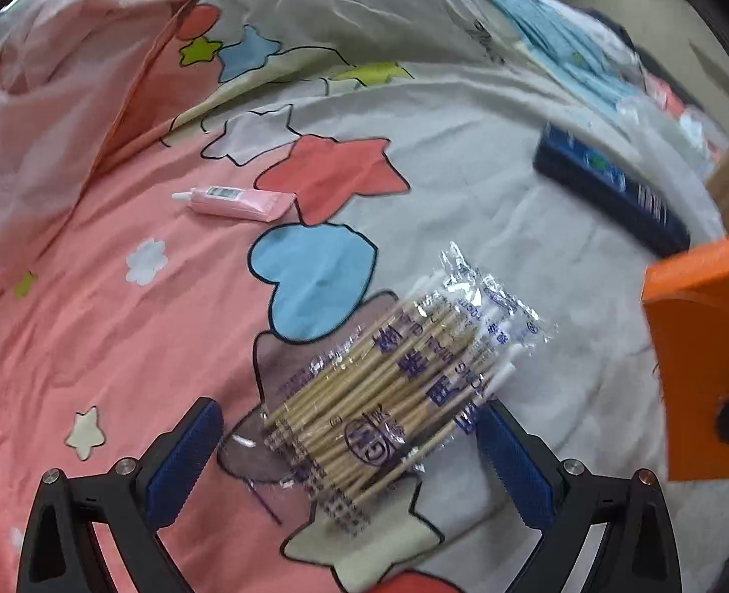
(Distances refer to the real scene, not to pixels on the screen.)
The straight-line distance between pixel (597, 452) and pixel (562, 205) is 5 in.
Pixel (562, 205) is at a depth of 6 in.
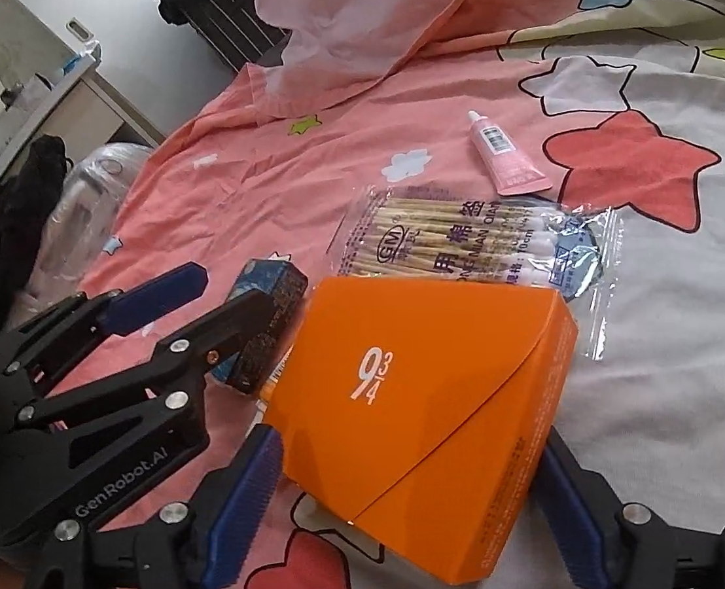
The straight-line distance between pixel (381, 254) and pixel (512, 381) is 4 in.
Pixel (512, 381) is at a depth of 3 in.
